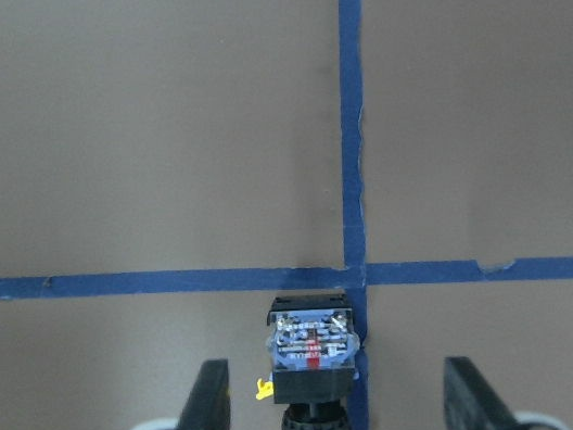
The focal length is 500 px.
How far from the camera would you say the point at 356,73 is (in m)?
0.219

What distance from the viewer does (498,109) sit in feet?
0.711

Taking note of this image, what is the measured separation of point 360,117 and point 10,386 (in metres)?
0.201

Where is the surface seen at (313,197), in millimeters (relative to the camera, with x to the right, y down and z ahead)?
(12, -8, 223)

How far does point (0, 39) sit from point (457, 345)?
246 millimetres

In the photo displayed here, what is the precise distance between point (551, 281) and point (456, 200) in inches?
2.17

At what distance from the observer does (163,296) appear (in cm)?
22.9

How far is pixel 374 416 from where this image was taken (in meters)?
0.227

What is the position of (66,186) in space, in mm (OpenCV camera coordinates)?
(-99, -13, 229)

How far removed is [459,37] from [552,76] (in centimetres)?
4.4

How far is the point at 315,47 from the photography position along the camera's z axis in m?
0.219

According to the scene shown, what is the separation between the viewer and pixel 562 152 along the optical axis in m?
0.216

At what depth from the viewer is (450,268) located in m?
0.222

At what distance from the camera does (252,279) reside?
0.226 metres

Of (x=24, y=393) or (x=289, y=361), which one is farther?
(x=24, y=393)

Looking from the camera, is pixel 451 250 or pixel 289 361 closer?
pixel 289 361

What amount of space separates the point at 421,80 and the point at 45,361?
21.1 centimetres

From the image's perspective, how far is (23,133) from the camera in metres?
0.229

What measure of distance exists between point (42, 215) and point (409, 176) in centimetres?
16.6

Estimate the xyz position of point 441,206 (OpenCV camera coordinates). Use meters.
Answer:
(0.068, -0.004, 0.220)

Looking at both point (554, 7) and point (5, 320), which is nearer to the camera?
point (554, 7)
